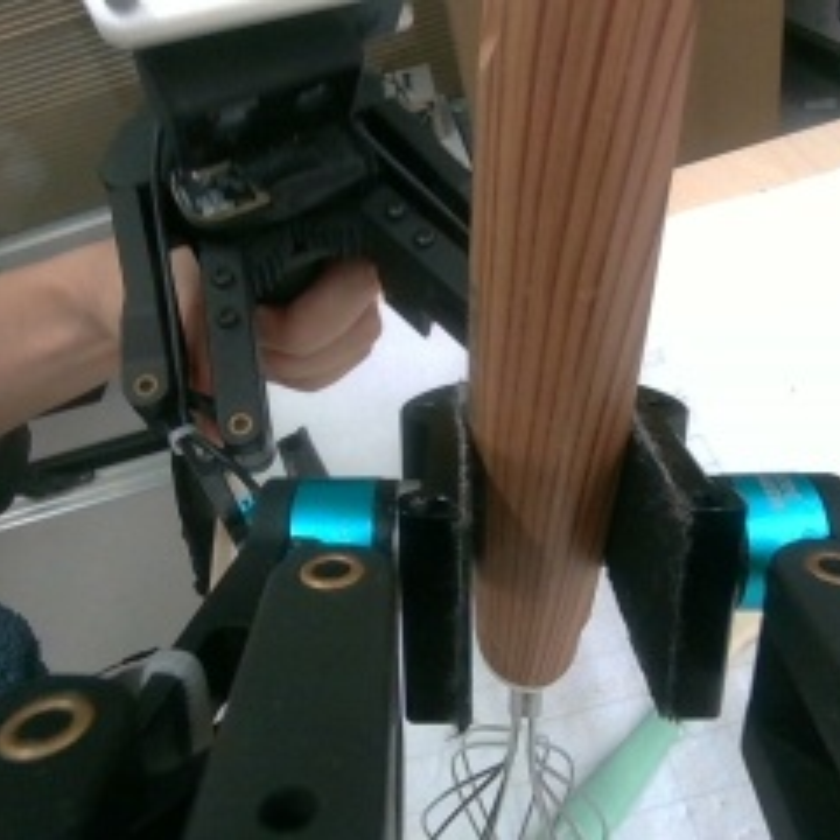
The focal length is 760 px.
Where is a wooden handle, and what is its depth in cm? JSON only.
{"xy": [586, 61], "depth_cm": 6.3}
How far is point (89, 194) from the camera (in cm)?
250.7
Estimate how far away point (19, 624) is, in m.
0.40
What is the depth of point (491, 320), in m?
0.08
